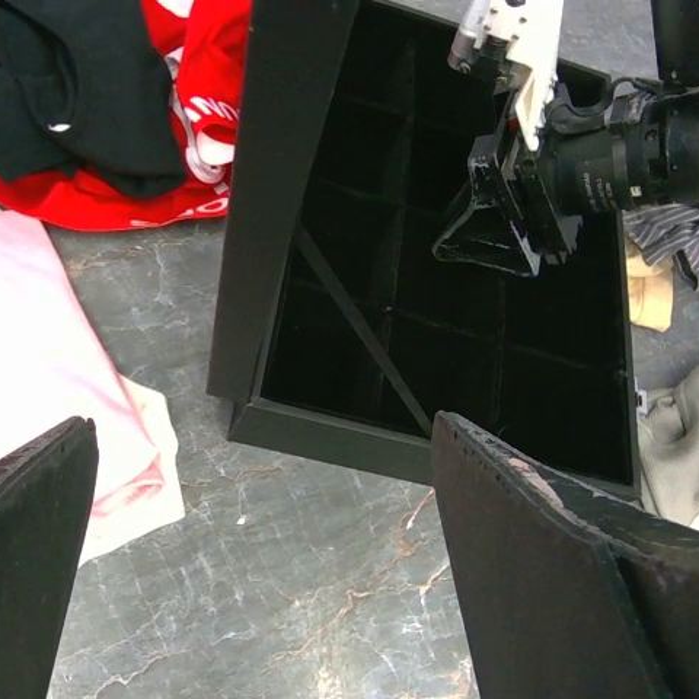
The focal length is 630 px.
If the wrist turned the camera away from the black garment near (26,80), would it be turning right or left?
Answer:
right
Imagine wiping the image blank with a sideways stroke beginning at the right border. Does the red cloth near (194,32) vanish ahead of the centre point?
Answer:
no
